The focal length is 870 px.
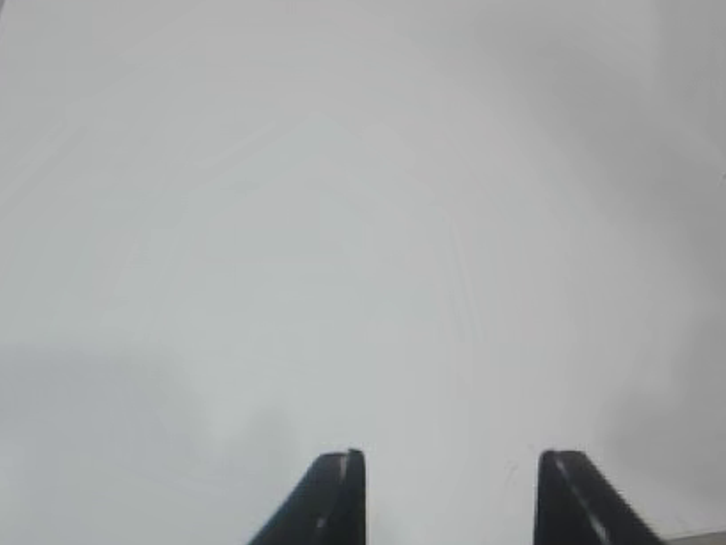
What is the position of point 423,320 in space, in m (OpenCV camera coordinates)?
(0.028, 0.022, 0.402)

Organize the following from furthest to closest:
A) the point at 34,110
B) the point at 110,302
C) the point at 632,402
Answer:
the point at 34,110
the point at 110,302
the point at 632,402

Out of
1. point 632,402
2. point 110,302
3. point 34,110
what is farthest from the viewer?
point 34,110

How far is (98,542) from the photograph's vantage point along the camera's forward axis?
368 mm

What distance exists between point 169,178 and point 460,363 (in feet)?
0.650

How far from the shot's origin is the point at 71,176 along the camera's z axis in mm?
495

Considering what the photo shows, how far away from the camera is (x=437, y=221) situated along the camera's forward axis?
0.435 m

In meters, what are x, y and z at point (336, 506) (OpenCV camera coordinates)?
(-0.003, 0.026, 0.098)

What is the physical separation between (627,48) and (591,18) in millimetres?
33

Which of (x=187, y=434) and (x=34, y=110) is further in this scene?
(x=34, y=110)

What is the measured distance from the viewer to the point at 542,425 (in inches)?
14.23

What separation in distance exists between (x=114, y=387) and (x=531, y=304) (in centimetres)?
19.5

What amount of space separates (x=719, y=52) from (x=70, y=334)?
371 millimetres

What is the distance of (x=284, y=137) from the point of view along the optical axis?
0.487 metres

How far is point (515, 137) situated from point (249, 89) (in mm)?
160

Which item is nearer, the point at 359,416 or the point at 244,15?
the point at 359,416

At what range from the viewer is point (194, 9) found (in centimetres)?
56.9

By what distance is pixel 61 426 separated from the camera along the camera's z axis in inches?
15.86

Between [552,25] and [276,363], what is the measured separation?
0.856ft

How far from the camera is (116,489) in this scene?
381mm

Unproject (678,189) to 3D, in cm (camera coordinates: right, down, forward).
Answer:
(15.5, -4.1, 42.1)

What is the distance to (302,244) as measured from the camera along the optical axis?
44.0 cm
